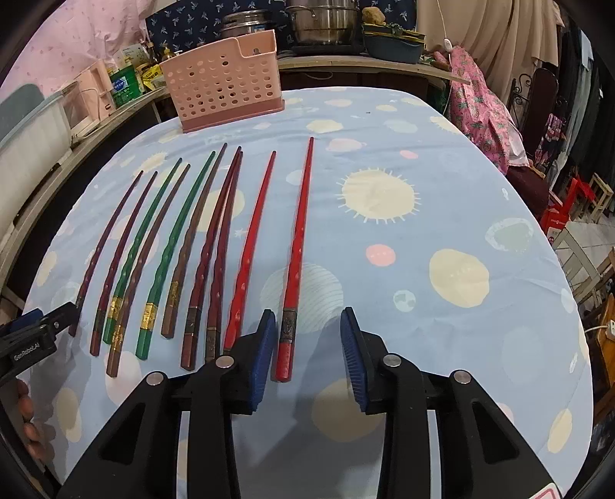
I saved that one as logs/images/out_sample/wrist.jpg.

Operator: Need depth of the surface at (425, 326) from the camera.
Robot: 12.0 cm
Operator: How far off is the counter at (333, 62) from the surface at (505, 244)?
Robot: 71.0 cm
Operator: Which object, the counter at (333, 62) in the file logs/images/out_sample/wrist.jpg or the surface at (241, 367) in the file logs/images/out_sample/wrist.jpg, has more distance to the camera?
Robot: the counter at (333, 62) in the file logs/images/out_sample/wrist.jpg
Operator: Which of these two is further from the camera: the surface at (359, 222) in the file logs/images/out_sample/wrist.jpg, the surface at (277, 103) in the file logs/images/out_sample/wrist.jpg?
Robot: the surface at (277, 103) in the file logs/images/out_sample/wrist.jpg
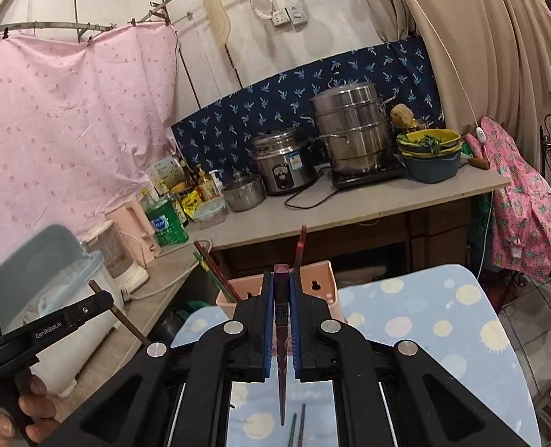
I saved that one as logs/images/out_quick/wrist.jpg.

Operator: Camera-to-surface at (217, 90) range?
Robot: 124.9 cm
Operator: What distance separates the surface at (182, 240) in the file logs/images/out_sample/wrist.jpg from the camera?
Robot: 17.6 cm
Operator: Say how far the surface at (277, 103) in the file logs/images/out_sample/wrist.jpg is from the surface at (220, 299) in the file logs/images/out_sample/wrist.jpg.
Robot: 33.4 cm
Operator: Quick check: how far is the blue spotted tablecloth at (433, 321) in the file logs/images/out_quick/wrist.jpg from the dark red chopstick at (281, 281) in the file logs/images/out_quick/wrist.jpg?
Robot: 37.3 cm
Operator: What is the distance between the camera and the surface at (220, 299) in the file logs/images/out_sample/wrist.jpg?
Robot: 14.1 cm
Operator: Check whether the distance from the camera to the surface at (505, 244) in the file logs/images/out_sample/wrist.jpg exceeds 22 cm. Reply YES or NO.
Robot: NO
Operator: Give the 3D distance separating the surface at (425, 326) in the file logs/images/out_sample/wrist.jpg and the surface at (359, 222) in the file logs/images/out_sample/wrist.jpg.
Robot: 8.6 cm
